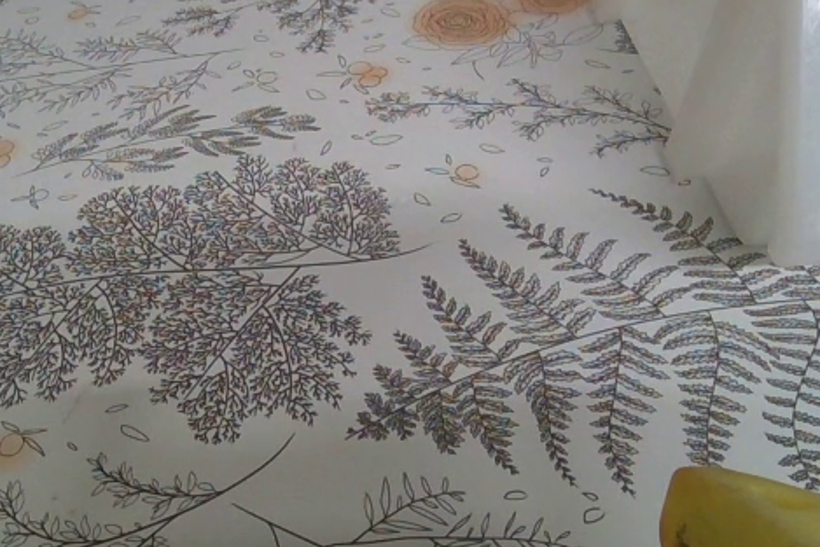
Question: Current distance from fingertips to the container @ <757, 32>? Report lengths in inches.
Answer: Around 5.9 inches.

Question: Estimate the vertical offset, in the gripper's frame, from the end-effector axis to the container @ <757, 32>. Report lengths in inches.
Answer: 2.0 inches up.

